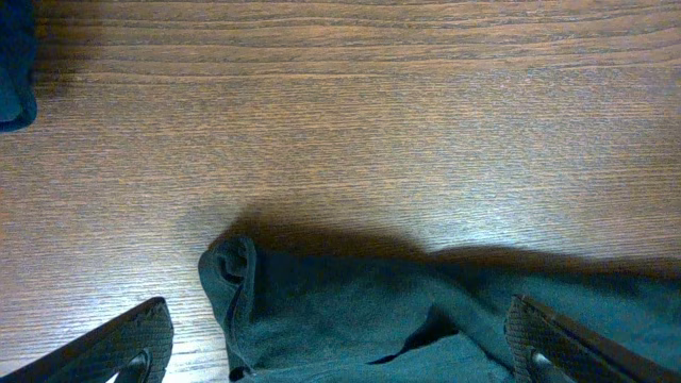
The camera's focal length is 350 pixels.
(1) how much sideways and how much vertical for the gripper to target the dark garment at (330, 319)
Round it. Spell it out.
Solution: left by one centimetre; down by six centimetres
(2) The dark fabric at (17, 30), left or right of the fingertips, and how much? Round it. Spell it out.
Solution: left by thirteen centimetres
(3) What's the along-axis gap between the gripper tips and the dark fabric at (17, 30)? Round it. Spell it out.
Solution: eight centimetres
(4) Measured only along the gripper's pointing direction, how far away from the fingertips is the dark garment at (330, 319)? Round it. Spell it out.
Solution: six centimetres
